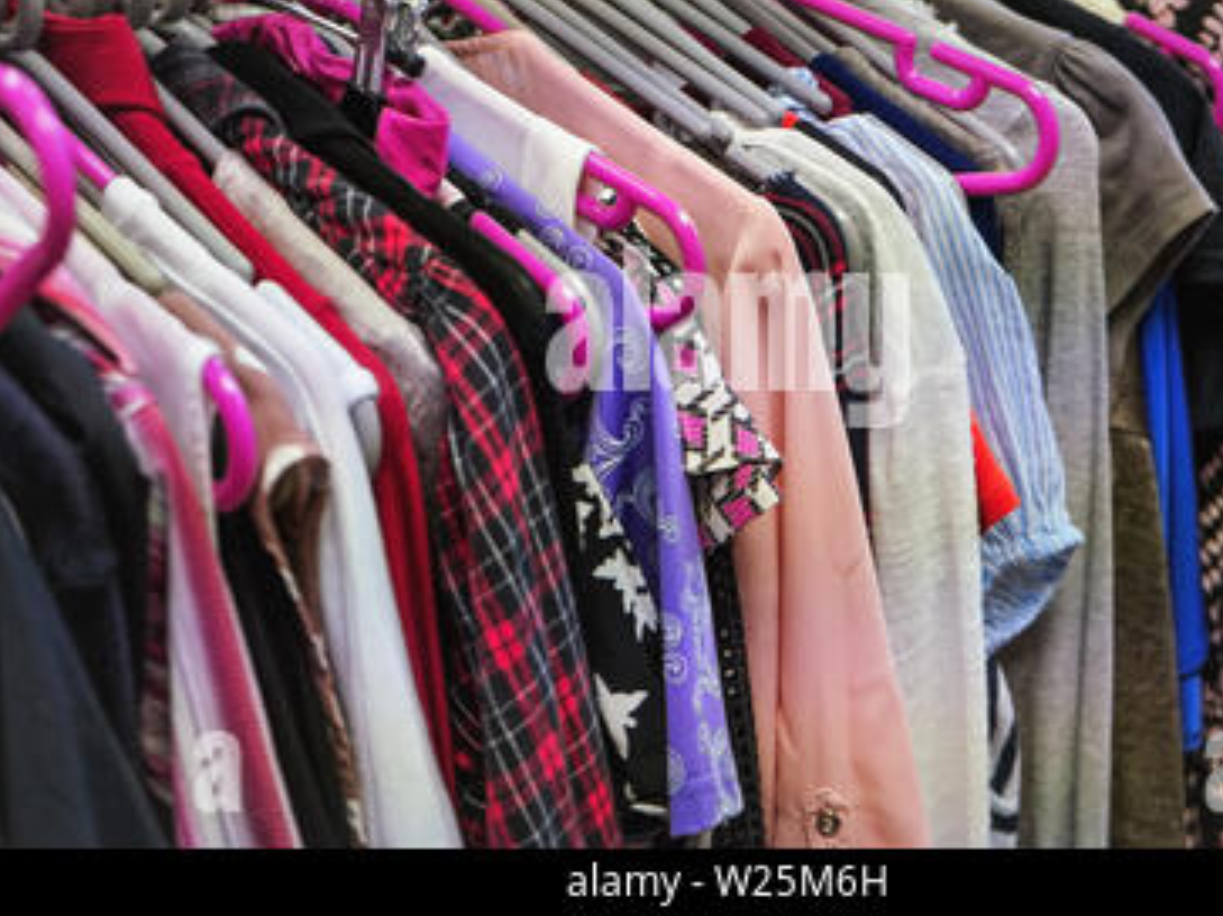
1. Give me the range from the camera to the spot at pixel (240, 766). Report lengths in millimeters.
1599 millimeters.
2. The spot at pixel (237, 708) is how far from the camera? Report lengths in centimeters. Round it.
The camera is 159 centimeters from the spot at pixel (237, 708).
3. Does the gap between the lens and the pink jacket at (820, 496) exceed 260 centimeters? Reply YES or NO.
NO
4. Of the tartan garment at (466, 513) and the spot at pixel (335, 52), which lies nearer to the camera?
Looks like the tartan garment at (466, 513).
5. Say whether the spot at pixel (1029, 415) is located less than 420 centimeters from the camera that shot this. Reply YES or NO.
YES
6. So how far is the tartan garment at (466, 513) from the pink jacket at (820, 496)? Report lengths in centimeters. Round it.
approx 27 centimeters
